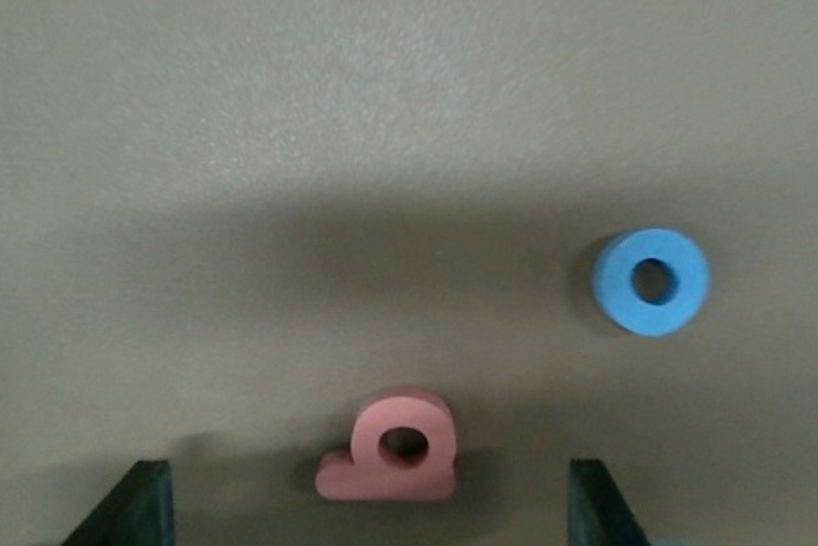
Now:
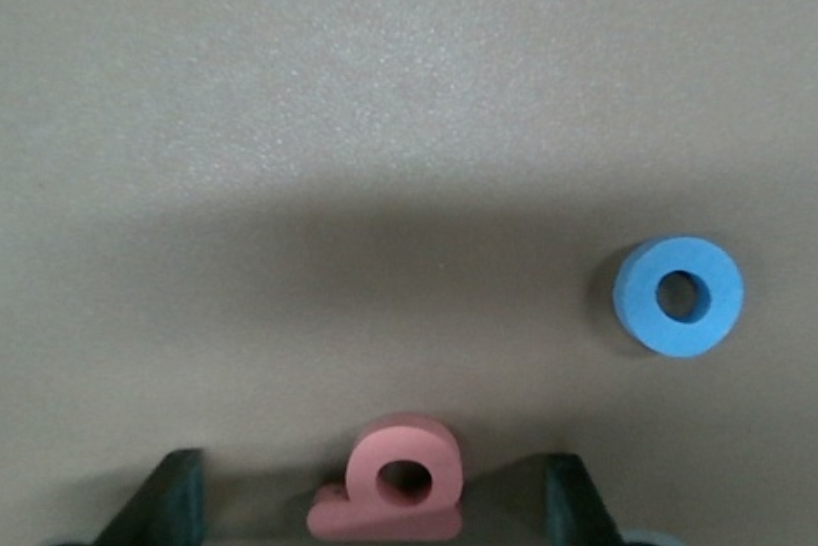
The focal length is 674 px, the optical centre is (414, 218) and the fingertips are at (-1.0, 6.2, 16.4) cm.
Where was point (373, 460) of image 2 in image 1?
[375, 428]
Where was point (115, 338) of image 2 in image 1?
[139, 317]
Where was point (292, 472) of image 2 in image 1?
[300, 438]
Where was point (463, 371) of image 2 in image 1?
[457, 348]
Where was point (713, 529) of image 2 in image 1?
[687, 494]
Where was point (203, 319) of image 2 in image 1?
[221, 300]
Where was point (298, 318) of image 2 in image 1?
[308, 299]
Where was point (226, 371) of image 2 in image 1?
[241, 347]
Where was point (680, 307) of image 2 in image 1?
[652, 291]
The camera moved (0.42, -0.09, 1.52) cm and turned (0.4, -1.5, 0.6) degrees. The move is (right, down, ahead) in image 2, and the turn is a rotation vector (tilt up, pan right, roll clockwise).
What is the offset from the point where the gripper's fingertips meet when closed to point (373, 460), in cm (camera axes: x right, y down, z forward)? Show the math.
Same point in image 1: (375, 428)
Lens distortion: small
With the camera's turn undone = (375, 428) rotated by (-0.4, 1.5, -0.6) degrees = (395, 433)
Disparity in y = 433 − 460 = -27 px
Pixels from centre = 433 − 218 = 215 px
Depth = (focal length × move down − pixels from centre × move ahead) ÷ disparity = (674 × (-0.09) − 215 × 1.52) ÷ (-27) = (-60.66 − 326.8) ÷ (-27) = -387.46 ÷ (-27) = 14.4 cm
Right of the camera = (x − centre x) × depth ÷ focal length = (373 − 414) × 14.4 ÷ 674 = -0.9 cm
Down from the camera = (y − centre y) × depth ÷ focal length = (460 − 218) × 14.4 ÷ 674 = 5.2 cm
From the fingertips = (right, down, depth) − fingertips = (-0.9, 5.2, 14.4) − (-1.0, 6.2, 16.4) = (0.1, -1.0, -2.0) cm
Is that point where the fingertips would close? maybe
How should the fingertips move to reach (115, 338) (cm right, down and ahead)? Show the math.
Same point in image 1: (139, 317)
Lens distortion: small
With the camera's turn undone = (139, 317) rotated by (-0.4, 1.5, -0.6) degrees = (160, 324)
Disparity in x = 160 − 115 = 45 px
Pixels from centre = 160 − 414 = -254 px
Depth = (focal length × move right − pixels from centre × move ahead) ÷ disparity = (674 × 0.42 − (-254) × 1.52) ÷ 45 = (283.08 − (-386.08)) ÷ 45 = 669.16 ÷ 45 = 14.9 cm
Right of the camera = (x − centre x) × depth ÷ focal length = (115 − 414) × 14.9 ÷ 674 = -6.6 cm
Down from the camera = (y − centre y) × depth ÷ focal length = (338 − 218) × 14.9 ÷ 674 = 2.7 cm
From the fingertips = (right, down, depth) − fingertips = (-6.6, 2.7, 14.9) − (-1.0, 6.2, 16.4) = (-5.6, -3.5, -1.5) cm
Is that point where the fingertips would close? no
